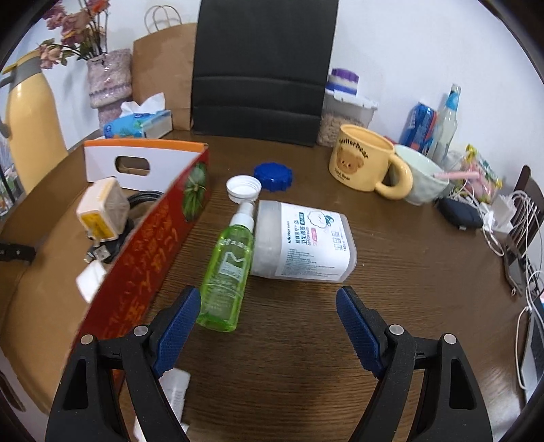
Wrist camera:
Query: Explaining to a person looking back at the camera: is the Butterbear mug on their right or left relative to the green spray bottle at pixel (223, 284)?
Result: Left.
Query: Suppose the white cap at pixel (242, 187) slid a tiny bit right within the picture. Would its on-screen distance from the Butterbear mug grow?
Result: No.
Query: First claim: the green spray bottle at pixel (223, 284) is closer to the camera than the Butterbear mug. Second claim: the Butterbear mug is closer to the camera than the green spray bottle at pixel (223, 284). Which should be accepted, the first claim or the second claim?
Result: The first claim.
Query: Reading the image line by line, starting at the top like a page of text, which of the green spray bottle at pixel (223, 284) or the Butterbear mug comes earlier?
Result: The Butterbear mug.
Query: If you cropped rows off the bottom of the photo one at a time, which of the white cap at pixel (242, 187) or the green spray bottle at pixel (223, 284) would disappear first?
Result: The green spray bottle.
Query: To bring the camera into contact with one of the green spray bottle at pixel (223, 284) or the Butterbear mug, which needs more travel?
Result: The Butterbear mug.
